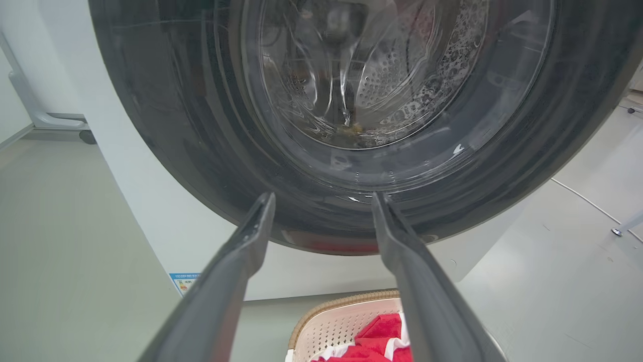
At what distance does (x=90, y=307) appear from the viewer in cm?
44.5

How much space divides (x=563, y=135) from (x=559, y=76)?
2.84 inches

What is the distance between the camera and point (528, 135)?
0.290 m

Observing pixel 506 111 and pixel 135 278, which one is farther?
pixel 135 278

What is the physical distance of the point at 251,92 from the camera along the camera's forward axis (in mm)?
251

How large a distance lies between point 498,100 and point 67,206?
0.917 metres

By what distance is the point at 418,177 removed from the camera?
33.7 cm

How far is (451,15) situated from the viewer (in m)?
0.256

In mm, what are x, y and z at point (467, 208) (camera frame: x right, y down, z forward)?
(200, 24, 336)

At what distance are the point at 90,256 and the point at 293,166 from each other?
541 millimetres

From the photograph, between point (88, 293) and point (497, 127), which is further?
point (88, 293)

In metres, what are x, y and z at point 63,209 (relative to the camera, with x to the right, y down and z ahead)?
(-0.643, 0.045, 0.583)

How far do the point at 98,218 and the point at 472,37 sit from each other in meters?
0.823

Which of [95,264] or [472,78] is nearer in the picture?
[472,78]

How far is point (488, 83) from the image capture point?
28.7 cm

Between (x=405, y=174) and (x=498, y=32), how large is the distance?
186mm

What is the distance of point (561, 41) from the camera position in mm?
232

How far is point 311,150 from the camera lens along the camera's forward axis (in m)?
0.324

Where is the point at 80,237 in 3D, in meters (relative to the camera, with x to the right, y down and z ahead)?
(-0.555, 0.104, 0.542)

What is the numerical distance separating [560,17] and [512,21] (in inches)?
1.62

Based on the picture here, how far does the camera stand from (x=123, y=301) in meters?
0.466
